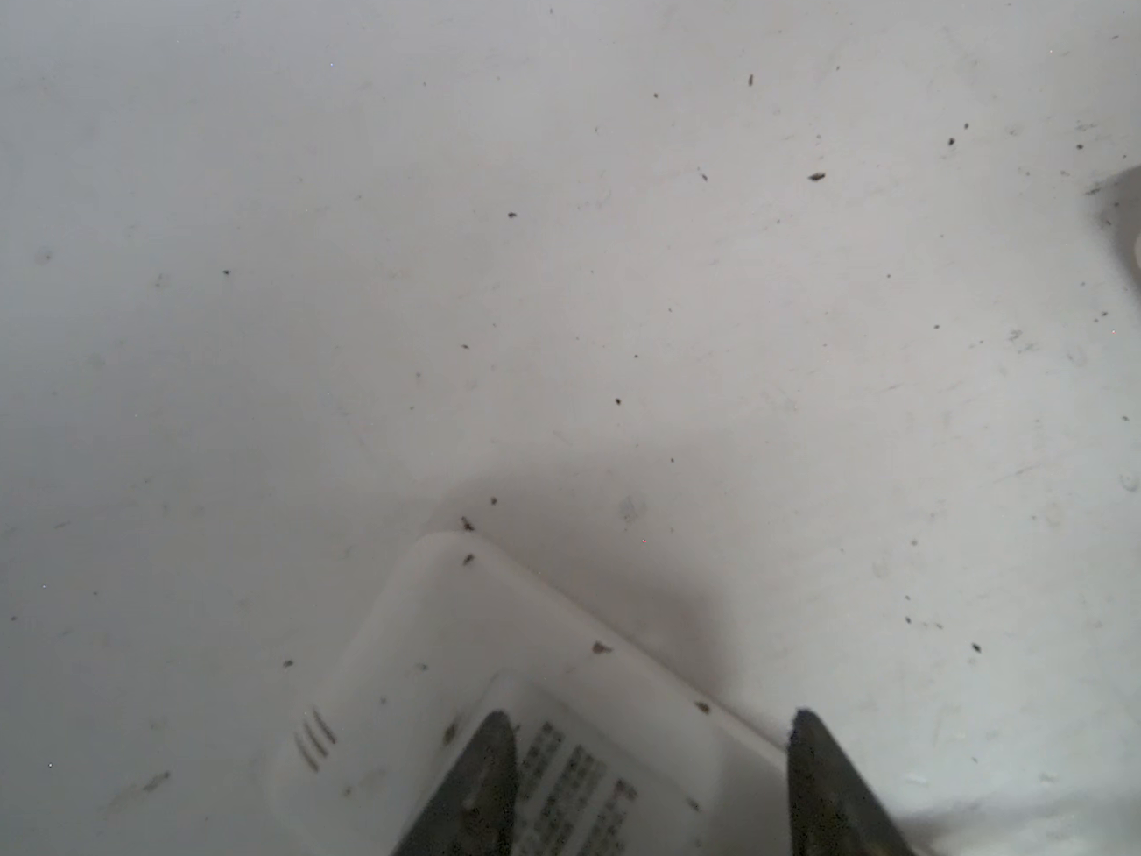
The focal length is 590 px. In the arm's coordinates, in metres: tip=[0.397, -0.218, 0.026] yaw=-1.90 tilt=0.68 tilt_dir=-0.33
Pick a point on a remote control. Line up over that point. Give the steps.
Remote control: at (396, 662)
Going straight down, the gripper lands at: (643, 733)
Error right in the picture: about -0.043 m
Error up in the picture: about 0.011 m
Picture right, in the arm's axes = (cos(yaw), sin(yaw)) = (cos(-1.90), sin(-1.90)) = (-0.323, -0.946)
Picture up, in the arm's axes = (-sin(yaw), cos(yaw)) = (0.946, -0.323)
Move = error right * picture right + error up * picture up = -0.043 * (-0.323, -0.946) + 0.011 * (0.946, -0.323) = (0.024, 0.037) m
New position = tip + move = (0.397, -0.218) + (0.024, 0.037) = (0.421, -0.181) m
Length of the move = sqrt(0.024^2 + 0.037^2) = 0.044 m
Lined up already (within 0.02 m)? 0.044 >= 0.02, so no
